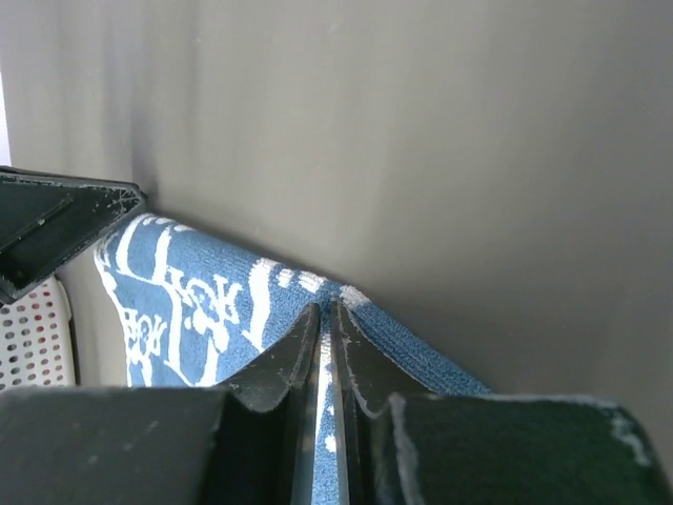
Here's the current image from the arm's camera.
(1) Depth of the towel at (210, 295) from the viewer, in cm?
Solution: 19.8 cm from the camera.
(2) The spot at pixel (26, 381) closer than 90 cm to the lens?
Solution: yes
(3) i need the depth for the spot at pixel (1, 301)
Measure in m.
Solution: Approximately 0.210 m.
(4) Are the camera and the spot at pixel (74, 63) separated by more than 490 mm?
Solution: no
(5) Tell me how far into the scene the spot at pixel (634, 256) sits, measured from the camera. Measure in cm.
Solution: Estimated at 8.8 cm.
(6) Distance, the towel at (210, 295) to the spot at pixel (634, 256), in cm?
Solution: Around 16.8 cm.
